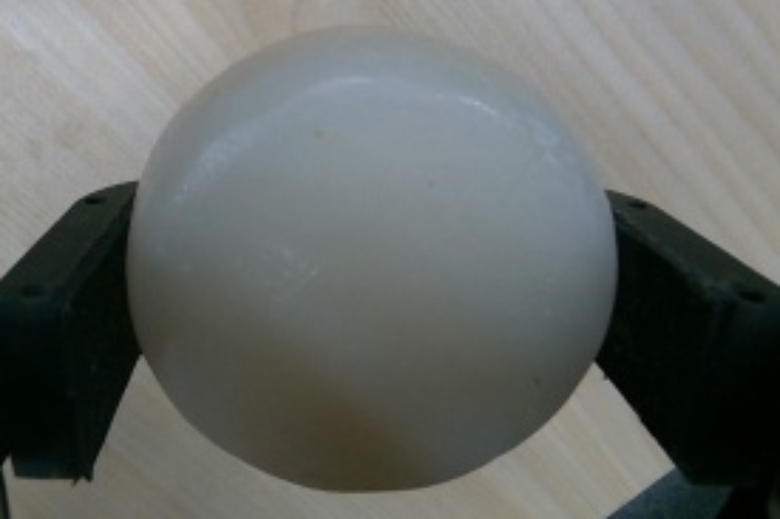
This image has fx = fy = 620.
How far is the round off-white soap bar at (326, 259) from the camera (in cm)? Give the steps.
Actual size ≈ 6.3 cm
Opposite edges: (129, 259), (614, 259)
Apparent size = 614 - 129 = 485 px
Depth = focal length × actual size / apparent size = 620 × 6.3 / 485 = 8.1 cm
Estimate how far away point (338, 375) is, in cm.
7.9
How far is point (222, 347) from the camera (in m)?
0.079
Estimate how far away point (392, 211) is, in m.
0.073
